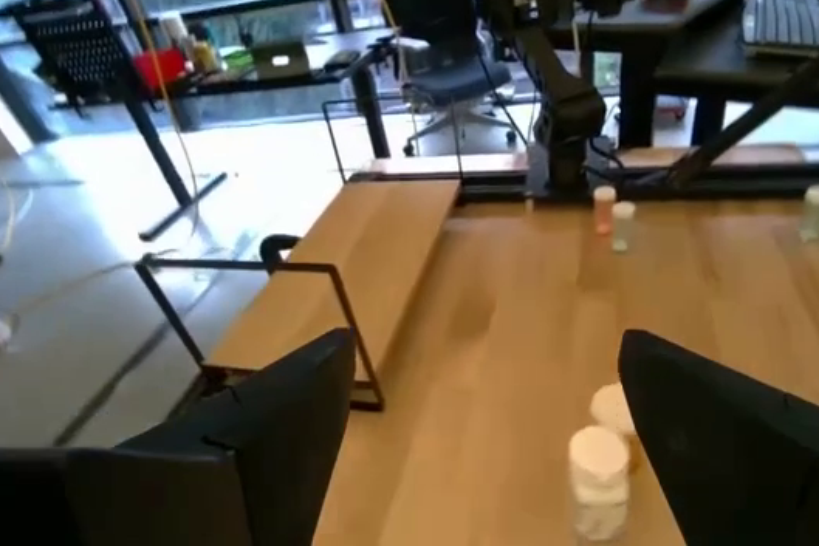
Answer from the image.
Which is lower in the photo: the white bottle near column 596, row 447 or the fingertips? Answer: The white bottle near column 596, row 447 is lower in the photo.
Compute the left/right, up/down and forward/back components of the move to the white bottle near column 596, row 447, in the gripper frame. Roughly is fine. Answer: In the gripper's own frame, the offset from the fingertips to the white bottle near column 596, row 447 is 10 centimeters right, 17 centimeters down and 18 centimeters forward.
